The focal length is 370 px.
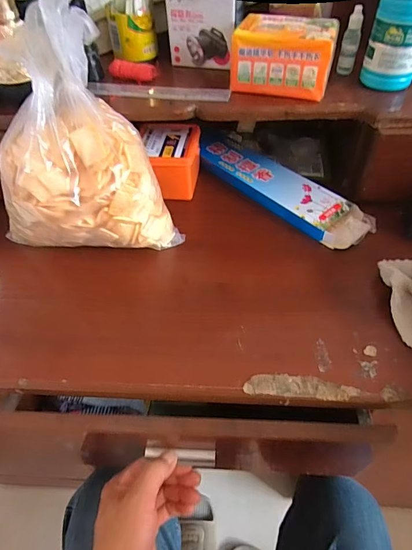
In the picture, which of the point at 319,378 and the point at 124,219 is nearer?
the point at 319,378

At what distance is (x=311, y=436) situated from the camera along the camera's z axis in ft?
1.234

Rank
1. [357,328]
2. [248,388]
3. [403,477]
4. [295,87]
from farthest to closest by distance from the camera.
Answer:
[403,477] → [295,87] → [357,328] → [248,388]

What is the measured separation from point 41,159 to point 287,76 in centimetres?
28.6

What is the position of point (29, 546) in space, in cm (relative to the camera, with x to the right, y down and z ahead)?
(-42.0, 64.6, 86.8)

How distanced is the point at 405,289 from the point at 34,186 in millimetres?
400

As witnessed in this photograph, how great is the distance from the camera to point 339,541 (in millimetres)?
480

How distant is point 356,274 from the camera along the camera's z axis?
16.87 inches

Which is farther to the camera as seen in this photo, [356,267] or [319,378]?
[356,267]

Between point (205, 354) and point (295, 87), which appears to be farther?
point (295, 87)

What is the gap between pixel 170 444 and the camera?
15.63 inches

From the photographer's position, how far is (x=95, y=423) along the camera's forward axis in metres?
0.368

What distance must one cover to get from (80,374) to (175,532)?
0.291 metres

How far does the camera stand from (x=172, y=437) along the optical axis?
0.398 meters

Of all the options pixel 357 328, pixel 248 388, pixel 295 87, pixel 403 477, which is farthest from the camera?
pixel 403 477

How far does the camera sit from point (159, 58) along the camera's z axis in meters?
0.523

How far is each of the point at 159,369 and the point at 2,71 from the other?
374mm

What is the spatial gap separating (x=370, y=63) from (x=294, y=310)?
30.4cm

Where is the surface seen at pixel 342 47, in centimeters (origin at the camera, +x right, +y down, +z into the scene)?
(17.2, -28.6, 46.0)

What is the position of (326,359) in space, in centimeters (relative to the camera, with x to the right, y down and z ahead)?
(11.8, 8.3, 35.9)

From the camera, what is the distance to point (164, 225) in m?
0.449

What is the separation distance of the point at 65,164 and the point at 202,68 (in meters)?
0.270

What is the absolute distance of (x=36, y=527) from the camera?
0.887 metres
